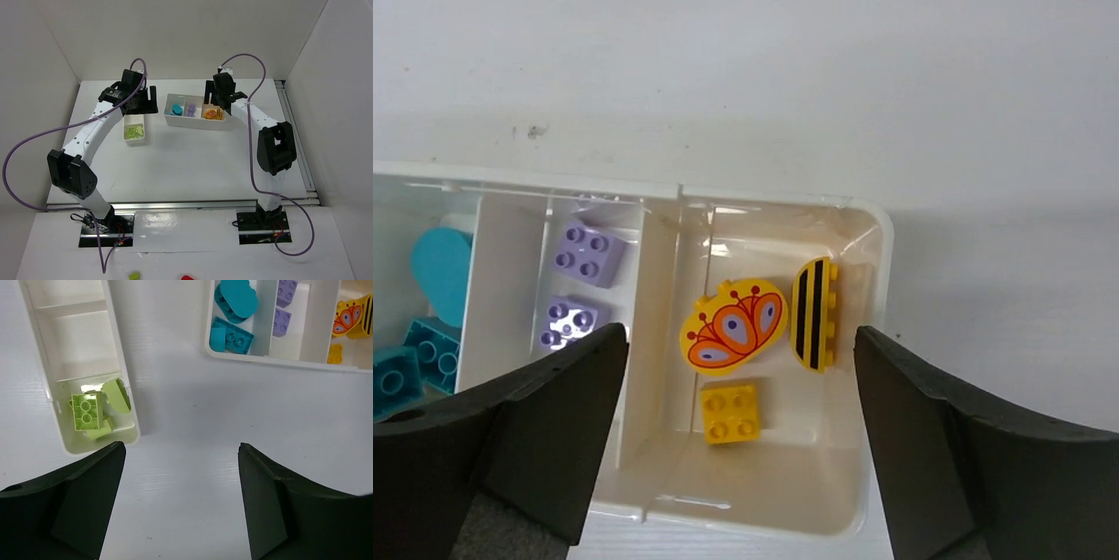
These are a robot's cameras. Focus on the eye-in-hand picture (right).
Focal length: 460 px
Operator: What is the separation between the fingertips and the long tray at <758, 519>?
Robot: The long tray at <758, 519> is 96 millimeters away.
